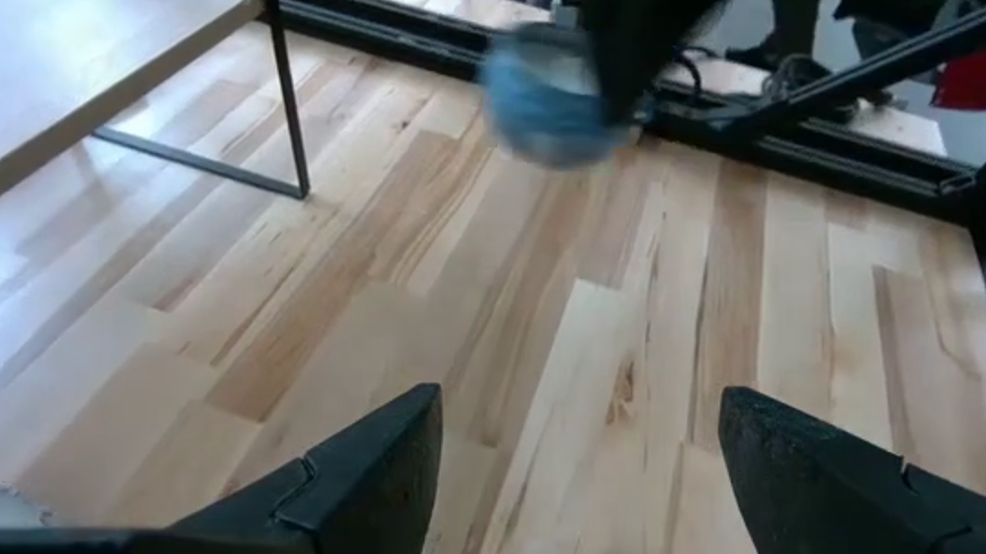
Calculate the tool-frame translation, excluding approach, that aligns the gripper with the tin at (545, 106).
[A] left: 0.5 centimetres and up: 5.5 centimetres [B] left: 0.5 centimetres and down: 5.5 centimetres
[A] left: 0.5 centimetres and up: 5.5 centimetres
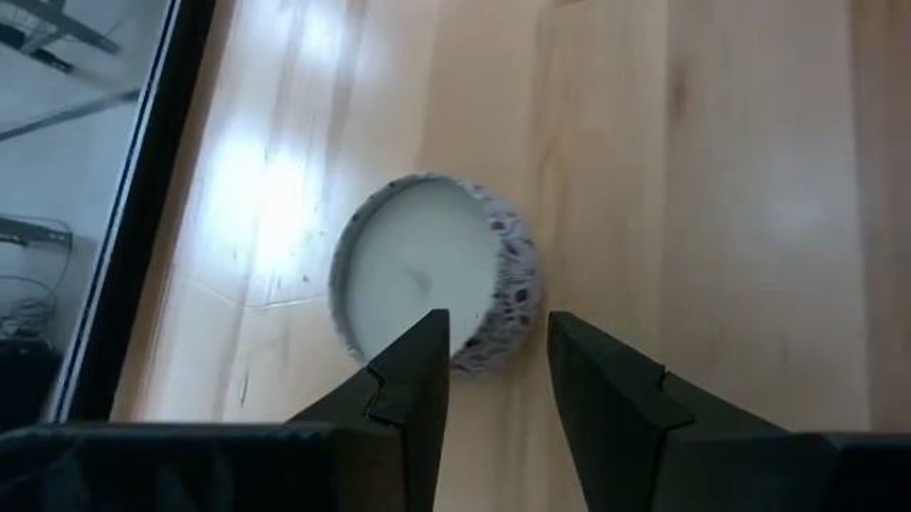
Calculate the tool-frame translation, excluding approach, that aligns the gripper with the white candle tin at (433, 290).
Left: 1.7 centimetres and up: 0.3 centimetres.
